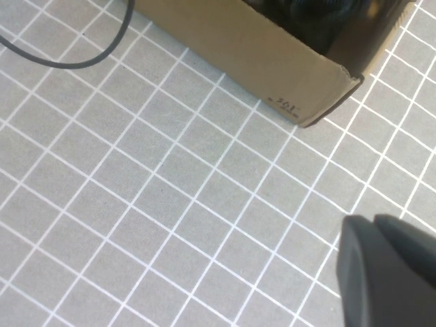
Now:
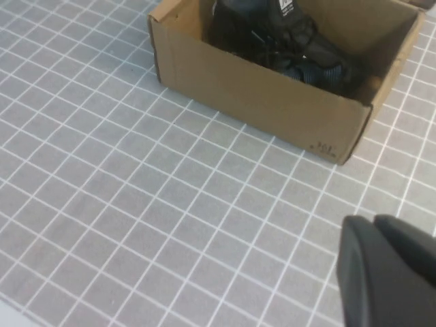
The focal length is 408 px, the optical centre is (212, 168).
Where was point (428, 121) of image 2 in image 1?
[422, 74]
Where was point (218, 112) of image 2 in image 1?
[150, 23]
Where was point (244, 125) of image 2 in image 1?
[186, 49]
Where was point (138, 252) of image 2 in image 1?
[17, 230]
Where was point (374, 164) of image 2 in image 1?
[343, 130]
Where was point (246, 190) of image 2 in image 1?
[175, 152]
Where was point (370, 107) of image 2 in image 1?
[359, 80]
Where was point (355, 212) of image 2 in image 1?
[307, 196]
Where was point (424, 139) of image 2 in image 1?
[411, 100]
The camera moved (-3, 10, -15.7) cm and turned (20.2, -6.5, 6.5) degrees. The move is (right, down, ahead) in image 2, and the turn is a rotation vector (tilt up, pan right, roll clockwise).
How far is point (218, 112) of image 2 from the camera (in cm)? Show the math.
Match in image 1: (150, 23)
Lens distortion: small
Without the rotation = (150, 23) rotated by (-20.2, 6.5, -6.5) degrees = (192, 178)
Disparity in y = 178 - 112 = 66 px
Pixels from centre = 178 - 168 = 10 px
Depth = (focal length * move down - pixels from centre * move ahead) / disparity = (408 * 10 - 10 * (-15.7)) / 66 = (4080 - (-157)) / 66 = 4237 / 66 = 64.2 cm
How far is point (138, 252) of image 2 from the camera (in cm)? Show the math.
Match in image 1: (17, 230)
Lens distortion: small
Without the rotation = (17, 230) rotated by (-20.2, 6.5, -6.5) degrees = (67, 407)
Disparity in y = 407 - 252 = 155 px
Pixels from centre = 407 - 168 = 239 px
Depth = (focal length * move down - pixels from centre * move ahead) / disparity = (408 * 10 - 239 * (-15.7)) / 155 = (4080 - (-3752.3)) / 155 = 7832.3 / 155 = 50.5 cm
